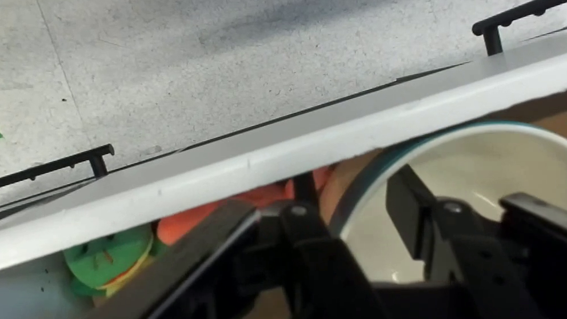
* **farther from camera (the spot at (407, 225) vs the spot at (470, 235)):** The spot at (407, 225).
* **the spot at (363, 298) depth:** 0.09 metres.
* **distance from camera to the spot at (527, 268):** 0.12 metres.
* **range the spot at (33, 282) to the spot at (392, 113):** 0.17 metres.
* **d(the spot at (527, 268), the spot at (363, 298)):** 0.06 metres.
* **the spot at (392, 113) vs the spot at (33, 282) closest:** The spot at (392, 113).
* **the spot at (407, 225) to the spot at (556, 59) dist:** 0.08 metres.
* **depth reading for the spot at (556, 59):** 0.15 metres.
